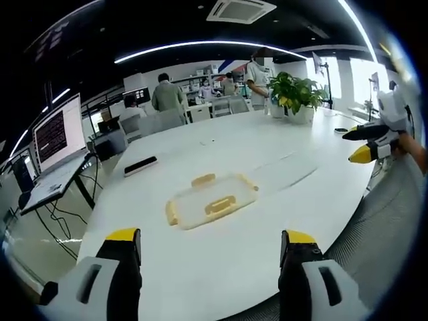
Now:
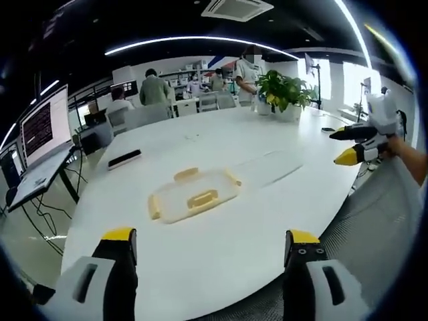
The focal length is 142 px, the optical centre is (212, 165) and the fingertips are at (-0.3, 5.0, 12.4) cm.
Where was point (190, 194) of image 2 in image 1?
[208, 200]
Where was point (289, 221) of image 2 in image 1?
[304, 224]
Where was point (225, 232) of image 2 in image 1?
[242, 237]
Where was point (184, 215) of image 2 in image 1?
[202, 221]
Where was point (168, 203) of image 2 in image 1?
[185, 209]
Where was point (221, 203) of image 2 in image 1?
[238, 209]
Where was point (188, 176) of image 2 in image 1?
[205, 182]
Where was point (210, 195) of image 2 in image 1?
[228, 201]
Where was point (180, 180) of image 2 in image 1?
[198, 186]
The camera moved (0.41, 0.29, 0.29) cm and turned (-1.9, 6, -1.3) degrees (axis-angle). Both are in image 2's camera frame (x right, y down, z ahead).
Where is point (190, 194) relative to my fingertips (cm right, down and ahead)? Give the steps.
In image 1: (208, 200)
Lens distortion: small
Corrected for the turn = (208, 200) rotated by (1.9, -6, 1.3) degrees = (192, 195)
Disparity in x = 192 - 190 = 2 px, too small to triangulate
Depth ≈ 30.2 cm
Right of the camera = (x - centre x) * depth / focal length = (190 - 212) * 30.2 / 142 = -4.7 cm
Down from the camera = (y - centre y) * depth / focal length = (194 - 165) * 30.2 / 142 = 6.2 cm
Offset = (right, down, depth) - fingertips = (-4.7, 6.2, 30.2) - (-0.3, 5.0, 12.4) = (-4.4, 1.2, 17.8) cm
Between the fingers? no
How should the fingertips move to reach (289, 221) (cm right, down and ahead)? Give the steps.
In image 1: (304, 224)
Lens distortion: too large to triangulate
Depth ≈ 21.3 cm
Right of the camera ≈ 13.9 cm
Down from the camera ≈ 10.0 cm
Offset = (right, down, depth) - fingertips = (13.9, 10.0, 21.3) - (-0.3, 5.0, 12.4) = (14.2, 5.0, 8.9) cm
Between the fingers? no
